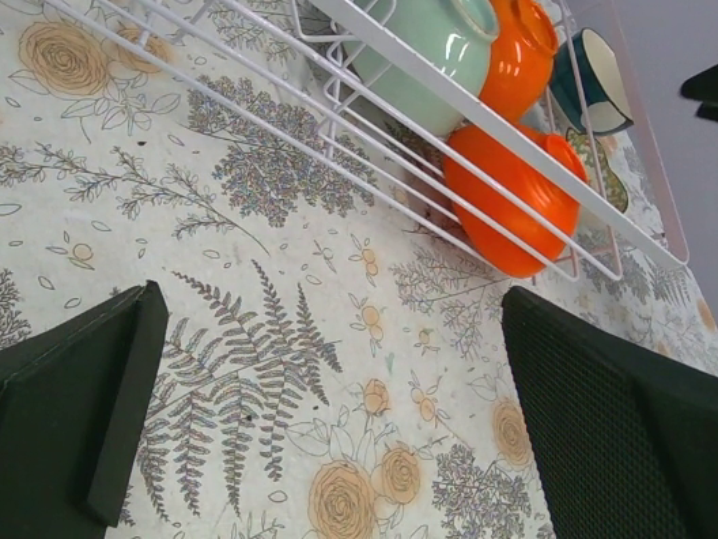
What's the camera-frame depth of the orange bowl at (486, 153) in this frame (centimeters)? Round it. Estimated at 37 cm.
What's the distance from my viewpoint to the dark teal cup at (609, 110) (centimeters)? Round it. About 60 cm.
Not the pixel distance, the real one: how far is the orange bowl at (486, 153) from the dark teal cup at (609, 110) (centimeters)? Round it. roughly 30 cm
